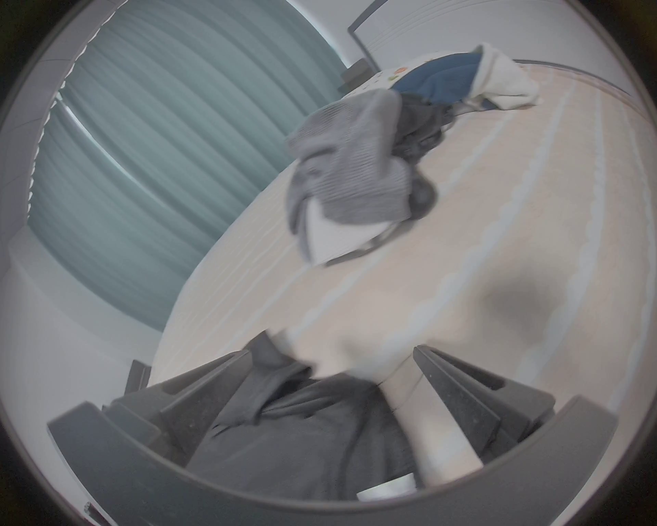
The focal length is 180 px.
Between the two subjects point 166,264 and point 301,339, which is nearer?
point 301,339

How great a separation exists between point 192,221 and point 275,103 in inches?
43.69

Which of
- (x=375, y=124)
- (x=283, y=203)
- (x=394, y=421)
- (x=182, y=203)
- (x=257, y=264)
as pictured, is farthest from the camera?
(x=182, y=203)

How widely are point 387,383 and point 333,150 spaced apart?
0.667 ft

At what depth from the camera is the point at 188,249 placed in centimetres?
133.5

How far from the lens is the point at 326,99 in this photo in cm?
103.0

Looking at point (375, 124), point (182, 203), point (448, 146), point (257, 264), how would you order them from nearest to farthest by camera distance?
point (375, 124) → point (448, 146) → point (257, 264) → point (182, 203)

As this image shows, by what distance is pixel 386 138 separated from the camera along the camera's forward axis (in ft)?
0.55

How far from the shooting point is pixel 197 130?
87.4 centimetres

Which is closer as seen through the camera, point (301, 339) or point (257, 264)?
point (301, 339)

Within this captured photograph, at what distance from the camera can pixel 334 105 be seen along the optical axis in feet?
0.58

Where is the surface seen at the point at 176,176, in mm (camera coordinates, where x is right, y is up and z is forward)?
(-1146, 652, 996)

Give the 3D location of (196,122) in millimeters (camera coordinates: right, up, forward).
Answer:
(-915, 971, 839)

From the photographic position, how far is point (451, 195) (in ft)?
0.51

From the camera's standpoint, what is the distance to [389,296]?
5.64 inches

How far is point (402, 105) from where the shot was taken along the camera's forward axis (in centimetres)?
17.8

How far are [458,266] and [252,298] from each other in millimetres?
288

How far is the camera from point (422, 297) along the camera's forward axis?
0.12 m

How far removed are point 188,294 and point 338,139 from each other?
3.303 ft

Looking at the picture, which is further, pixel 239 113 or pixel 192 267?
pixel 192 267

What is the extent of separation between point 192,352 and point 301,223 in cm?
41.2

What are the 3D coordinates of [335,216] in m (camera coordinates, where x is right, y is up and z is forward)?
(0.006, 0.043, 0.161)

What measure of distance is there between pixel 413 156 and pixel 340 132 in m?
0.11
